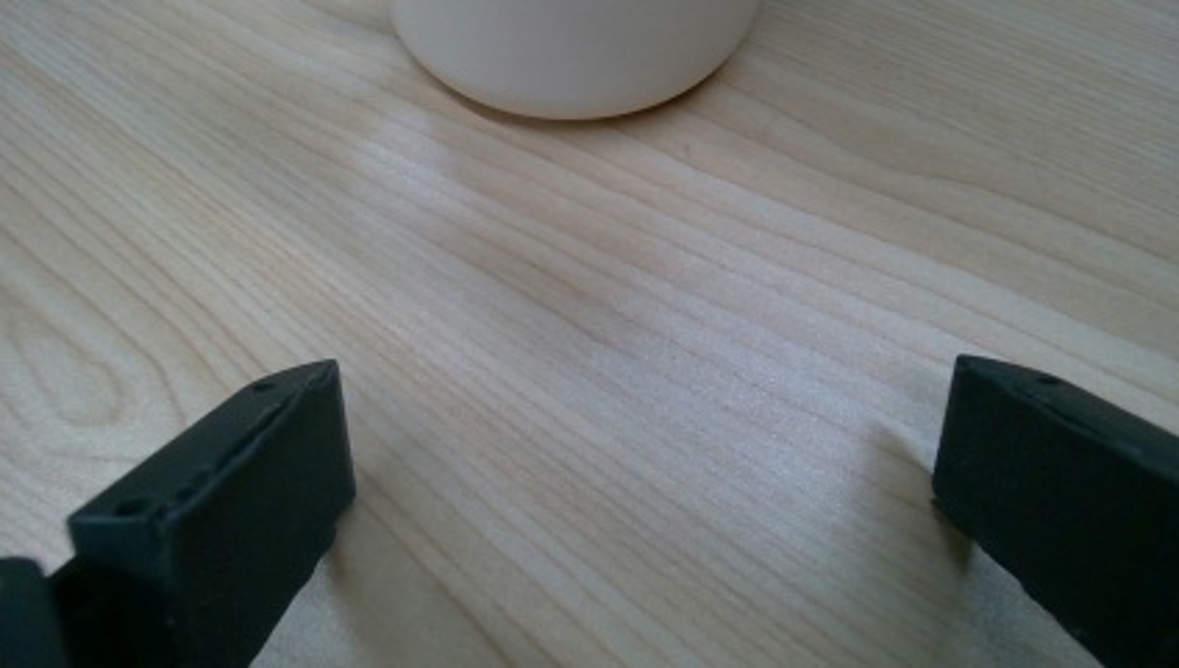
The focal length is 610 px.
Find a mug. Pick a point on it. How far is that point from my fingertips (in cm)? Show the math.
Where the fingertips would meet: pixel (635, 380), depth ≈ 11.2 cm
Mug: pixel (551, 59), depth ≈ 11.3 cm
Ahead = object depth − fingertip depth = 11.3 − 11.2 = 0.1 cm
Right of the fingertips ≈ -1.6 cm
Down from the fingertips ≈ -6.0 cm
Straight-line distance = √(ahead² + right² + down²) = √(0.1² + (-1.6)² + (-6.0)²) = 6.2 cm
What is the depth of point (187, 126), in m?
0.130
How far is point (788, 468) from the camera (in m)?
0.096
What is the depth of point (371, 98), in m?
0.134
